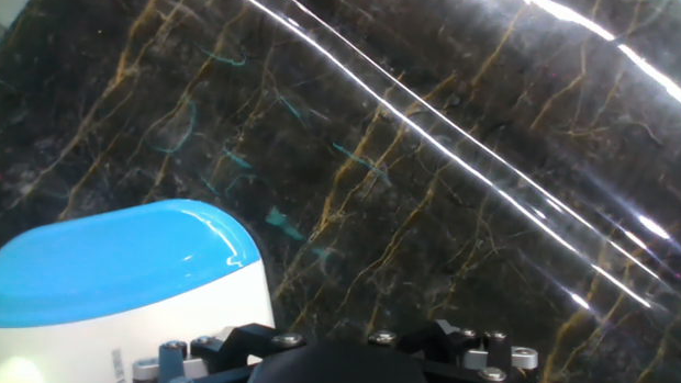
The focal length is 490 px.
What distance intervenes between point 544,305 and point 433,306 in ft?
0.195

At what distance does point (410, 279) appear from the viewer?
27.5 centimetres

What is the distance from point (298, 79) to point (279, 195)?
0.068m

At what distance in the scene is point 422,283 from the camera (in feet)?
0.900

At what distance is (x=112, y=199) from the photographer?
0.936 ft

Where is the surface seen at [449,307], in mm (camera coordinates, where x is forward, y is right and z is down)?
(273, 60, 64)

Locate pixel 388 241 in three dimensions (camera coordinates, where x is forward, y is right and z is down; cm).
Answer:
(27.7, 2.7, 2.8)

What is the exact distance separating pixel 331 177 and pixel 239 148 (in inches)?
2.16

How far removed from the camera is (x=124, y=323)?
9.73 inches

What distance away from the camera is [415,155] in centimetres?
27.8

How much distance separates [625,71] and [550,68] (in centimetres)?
4.2

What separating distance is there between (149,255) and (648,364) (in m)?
0.269

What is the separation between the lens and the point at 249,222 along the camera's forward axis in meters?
0.281

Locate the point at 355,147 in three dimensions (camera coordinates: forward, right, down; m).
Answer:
(0.280, 0.008, -0.025)

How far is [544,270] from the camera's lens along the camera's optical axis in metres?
0.271

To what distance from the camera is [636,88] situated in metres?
0.279

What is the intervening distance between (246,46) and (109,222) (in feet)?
0.403

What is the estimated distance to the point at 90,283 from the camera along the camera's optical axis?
0.831 ft

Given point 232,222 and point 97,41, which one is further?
point 97,41
